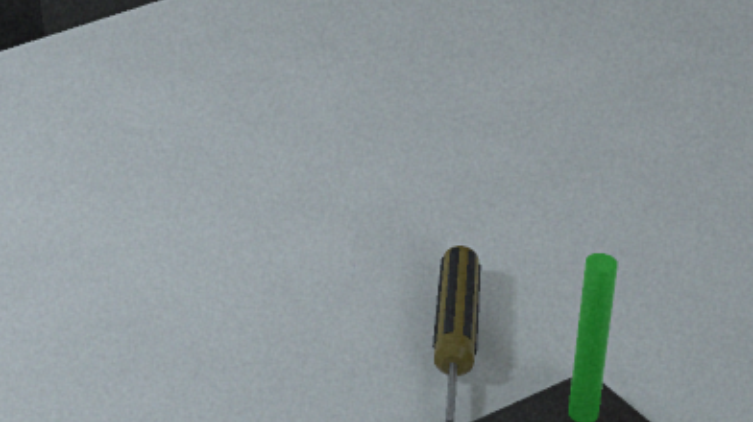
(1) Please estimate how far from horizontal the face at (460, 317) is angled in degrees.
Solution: 9
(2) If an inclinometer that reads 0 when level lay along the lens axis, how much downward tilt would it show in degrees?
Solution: 33
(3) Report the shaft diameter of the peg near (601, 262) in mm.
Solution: 10
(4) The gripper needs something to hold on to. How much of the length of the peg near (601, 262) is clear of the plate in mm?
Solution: 65
